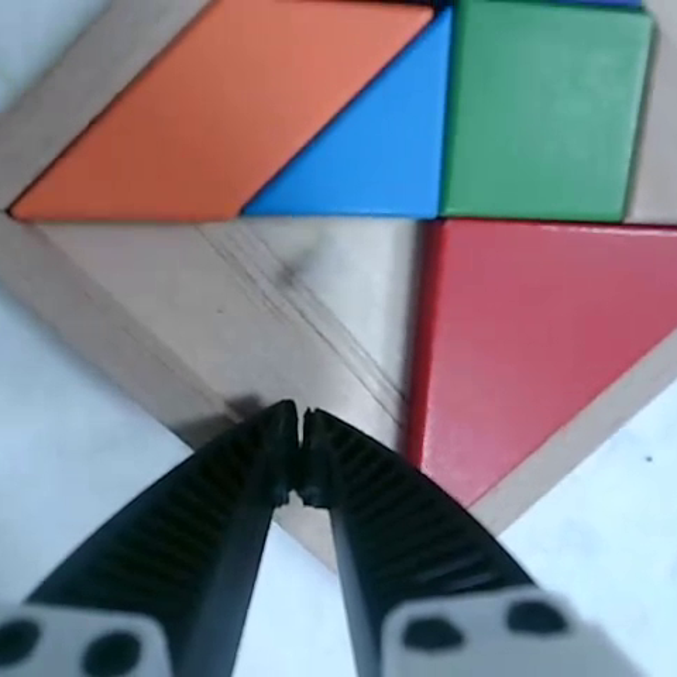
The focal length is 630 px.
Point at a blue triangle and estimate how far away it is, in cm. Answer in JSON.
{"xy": [373, 162], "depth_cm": 11.2}
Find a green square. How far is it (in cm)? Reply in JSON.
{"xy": [547, 81], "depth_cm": 11.3}
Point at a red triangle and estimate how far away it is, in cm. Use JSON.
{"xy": [538, 313], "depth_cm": 12.7}
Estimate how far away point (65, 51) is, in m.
0.107
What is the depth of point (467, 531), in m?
0.091
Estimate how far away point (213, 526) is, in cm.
9.3
